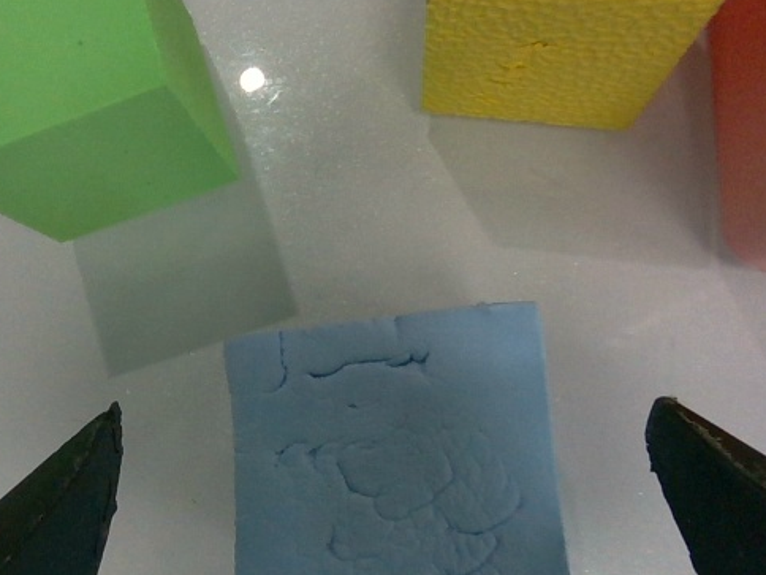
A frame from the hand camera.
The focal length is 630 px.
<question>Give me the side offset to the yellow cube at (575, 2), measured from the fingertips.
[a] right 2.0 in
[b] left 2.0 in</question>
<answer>[a]</answer>
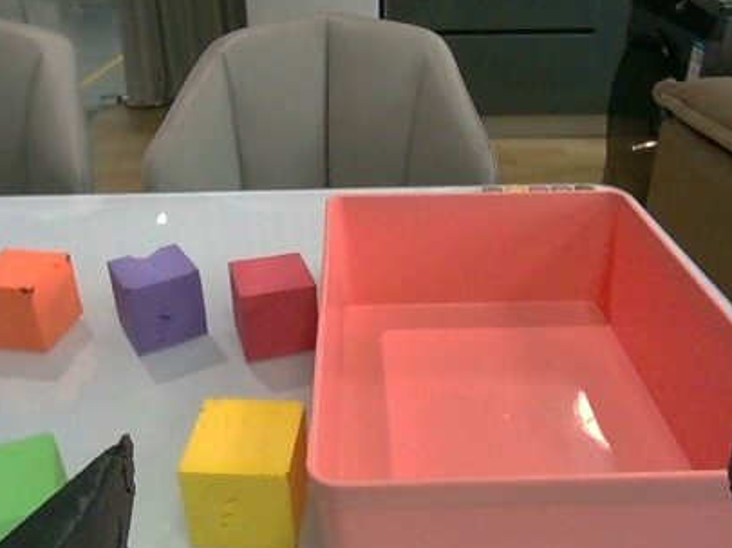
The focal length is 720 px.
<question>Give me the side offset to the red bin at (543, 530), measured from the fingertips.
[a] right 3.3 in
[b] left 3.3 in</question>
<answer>[a]</answer>
